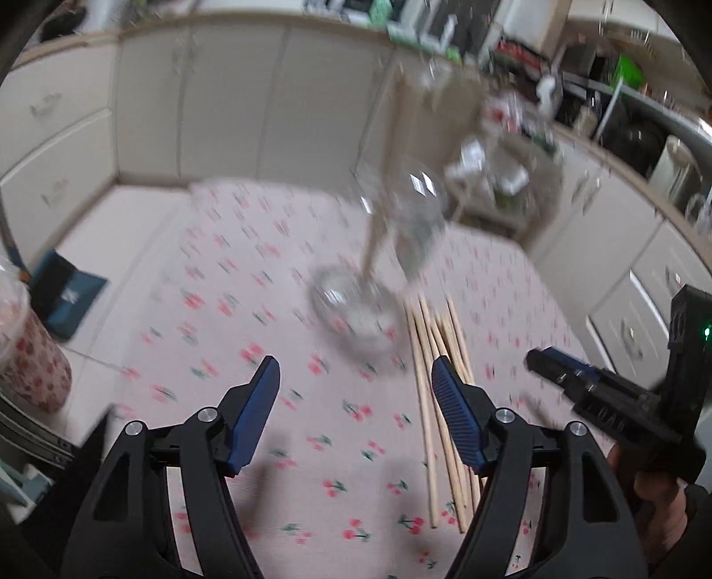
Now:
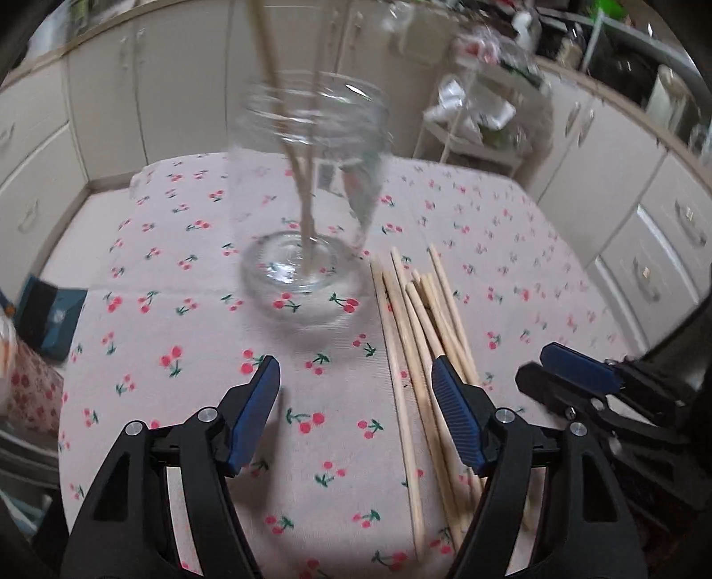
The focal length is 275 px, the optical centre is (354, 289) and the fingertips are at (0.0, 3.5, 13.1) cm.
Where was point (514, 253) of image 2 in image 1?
[512, 309]
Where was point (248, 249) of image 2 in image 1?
[314, 279]
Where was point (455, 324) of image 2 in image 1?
[463, 355]
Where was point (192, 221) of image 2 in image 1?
[262, 244]
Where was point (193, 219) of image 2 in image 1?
[263, 243]
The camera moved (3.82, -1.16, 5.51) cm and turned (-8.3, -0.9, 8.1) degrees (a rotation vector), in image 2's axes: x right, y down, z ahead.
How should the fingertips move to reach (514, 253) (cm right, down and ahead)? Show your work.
In image 1: (512, 309)
Lens distortion: too large to triangulate
Depth ≈ 24.4 cm
Right of the camera ≈ 16.4 cm
Down from the camera ≈ -3.7 cm
From the fingertips = (right, down, depth) - fingertips = (16.4, -3.7, 24.4) - (0.0, 3.5, 13.1) = (16.4, -7.2, 11.3) cm
Between the fingers? no
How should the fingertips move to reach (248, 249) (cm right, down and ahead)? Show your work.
In image 1: (314, 279)
Lens distortion: too large to triangulate
Depth ≈ 17.9 cm
Right of the camera ≈ -7.3 cm
Down from the camera ≈ -2.8 cm
From the fingertips = (right, down, depth) - fingertips = (-7.3, -2.8, 17.9) - (0.0, 3.5, 13.1) = (-7.3, -6.3, 4.8) cm
Between the fingers? no
